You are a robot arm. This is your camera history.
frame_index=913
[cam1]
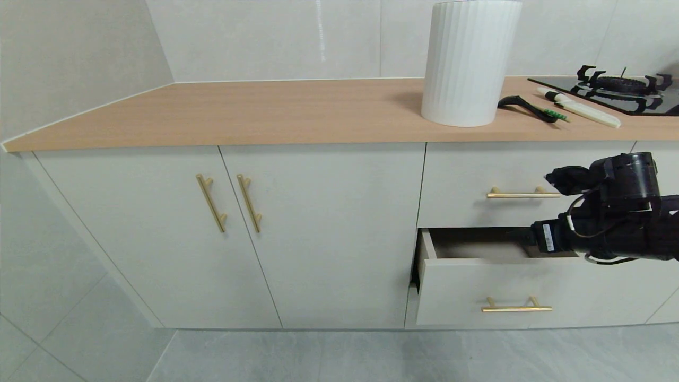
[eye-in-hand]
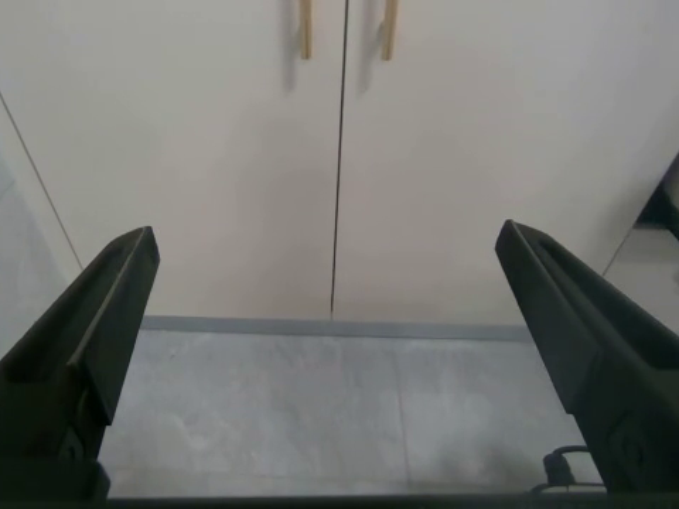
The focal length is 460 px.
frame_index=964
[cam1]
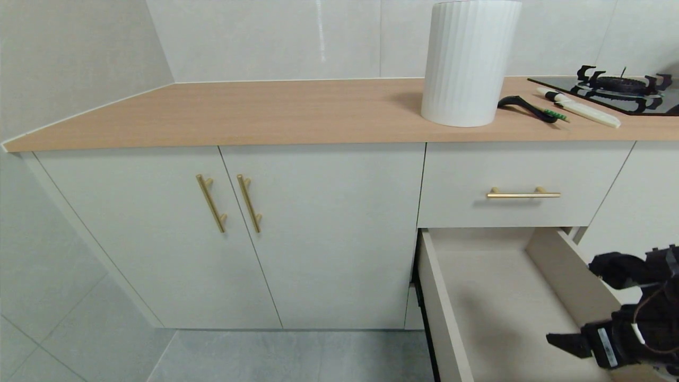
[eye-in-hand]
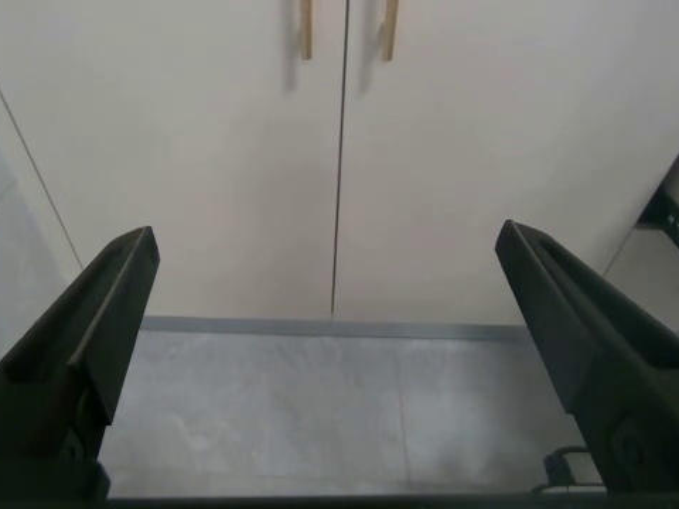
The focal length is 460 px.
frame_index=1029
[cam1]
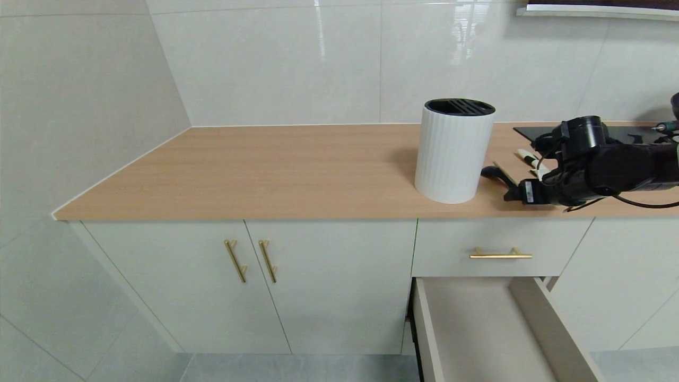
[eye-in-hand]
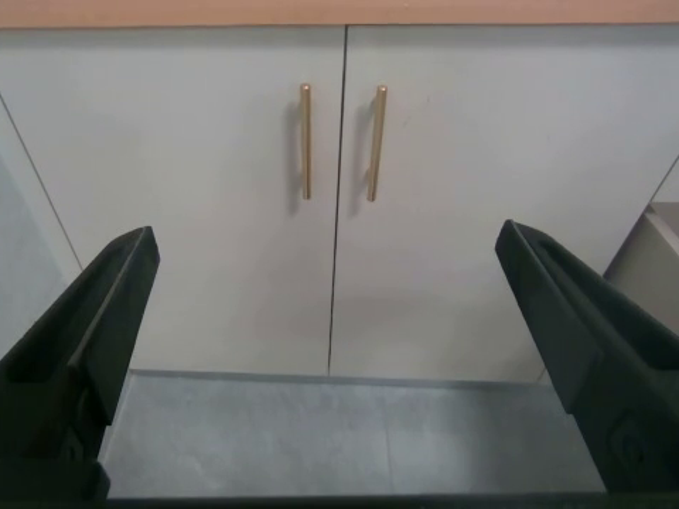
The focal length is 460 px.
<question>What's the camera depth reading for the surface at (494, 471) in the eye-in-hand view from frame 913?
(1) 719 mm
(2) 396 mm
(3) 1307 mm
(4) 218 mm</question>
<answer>(1) 719 mm</answer>
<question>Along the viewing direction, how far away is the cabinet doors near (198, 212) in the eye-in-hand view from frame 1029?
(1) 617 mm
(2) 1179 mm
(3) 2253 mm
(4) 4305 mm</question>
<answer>(1) 617 mm</answer>
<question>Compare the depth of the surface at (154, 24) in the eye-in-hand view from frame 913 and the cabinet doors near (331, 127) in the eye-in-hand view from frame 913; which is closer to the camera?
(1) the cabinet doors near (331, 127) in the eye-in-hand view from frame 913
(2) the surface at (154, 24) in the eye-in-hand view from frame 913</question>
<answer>(2) the surface at (154, 24) in the eye-in-hand view from frame 913</answer>
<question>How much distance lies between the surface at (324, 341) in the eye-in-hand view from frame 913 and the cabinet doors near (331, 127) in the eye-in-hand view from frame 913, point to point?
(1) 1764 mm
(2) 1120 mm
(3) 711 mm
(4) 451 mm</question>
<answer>(4) 451 mm</answer>
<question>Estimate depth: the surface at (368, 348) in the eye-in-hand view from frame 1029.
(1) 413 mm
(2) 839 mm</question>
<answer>(2) 839 mm</answer>
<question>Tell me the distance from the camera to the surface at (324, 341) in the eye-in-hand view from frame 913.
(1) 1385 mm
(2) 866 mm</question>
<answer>(2) 866 mm</answer>
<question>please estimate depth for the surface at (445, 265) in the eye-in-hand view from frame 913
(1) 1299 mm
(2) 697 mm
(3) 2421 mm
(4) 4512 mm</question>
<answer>(2) 697 mm</answer>
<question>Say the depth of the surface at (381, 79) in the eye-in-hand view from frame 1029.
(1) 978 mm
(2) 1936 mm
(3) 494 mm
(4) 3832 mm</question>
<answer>(3) 494 mm</answer>
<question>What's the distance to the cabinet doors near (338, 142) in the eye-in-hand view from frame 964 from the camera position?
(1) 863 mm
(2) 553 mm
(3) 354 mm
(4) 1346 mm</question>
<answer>(2) 553 mm</answer>
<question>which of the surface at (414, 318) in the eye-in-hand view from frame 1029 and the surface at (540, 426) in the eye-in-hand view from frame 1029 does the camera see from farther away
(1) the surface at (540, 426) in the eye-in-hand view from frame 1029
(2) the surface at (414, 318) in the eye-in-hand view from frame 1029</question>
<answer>(1) the surface at (540, 426) in the eye-in-hand view from frame 1029</answer>
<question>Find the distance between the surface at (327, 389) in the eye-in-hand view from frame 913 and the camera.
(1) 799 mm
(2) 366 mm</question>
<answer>(1) 799 mm</answer>
